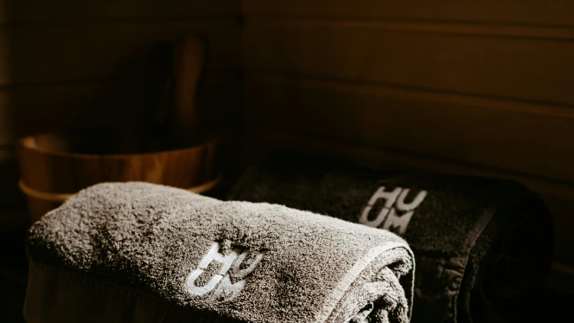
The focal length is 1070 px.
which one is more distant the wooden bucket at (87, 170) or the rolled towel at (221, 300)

The wooden bucket.

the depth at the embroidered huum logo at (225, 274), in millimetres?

It's 899 mm away.

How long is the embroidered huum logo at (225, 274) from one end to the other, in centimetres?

It measures roughly 7 cm.

